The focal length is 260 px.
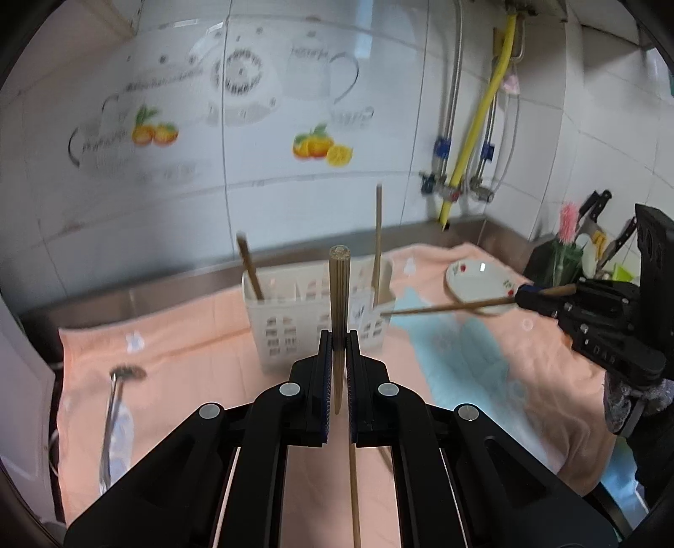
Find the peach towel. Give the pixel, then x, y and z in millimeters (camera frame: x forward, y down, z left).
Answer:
[202, 337], at (362, 103, 218)

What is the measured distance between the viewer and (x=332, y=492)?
21.6cm

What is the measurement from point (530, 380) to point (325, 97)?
0.571 meters

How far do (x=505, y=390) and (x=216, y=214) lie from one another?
0.528 meters

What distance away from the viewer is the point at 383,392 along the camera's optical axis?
0.074m

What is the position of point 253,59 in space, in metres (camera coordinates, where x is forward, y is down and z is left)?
(0.237, -0.274, 0.111)

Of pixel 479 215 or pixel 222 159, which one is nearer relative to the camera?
pixel 222 159

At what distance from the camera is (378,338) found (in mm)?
375

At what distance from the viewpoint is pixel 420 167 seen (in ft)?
1.531

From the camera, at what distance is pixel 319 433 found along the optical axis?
62mm

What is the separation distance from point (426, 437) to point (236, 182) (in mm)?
363

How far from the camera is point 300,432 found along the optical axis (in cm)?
6.2

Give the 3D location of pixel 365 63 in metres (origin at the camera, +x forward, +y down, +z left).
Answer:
(0.301, -0.319, -0.039)

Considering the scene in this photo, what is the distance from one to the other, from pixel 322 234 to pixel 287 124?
0.654ft

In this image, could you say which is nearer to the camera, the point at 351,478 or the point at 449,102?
the point at 351,478

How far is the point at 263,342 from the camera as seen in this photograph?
0.305 m

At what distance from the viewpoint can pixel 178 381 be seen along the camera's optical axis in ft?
0.996

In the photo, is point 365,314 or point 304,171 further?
point 304,171

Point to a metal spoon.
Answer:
[113,404]
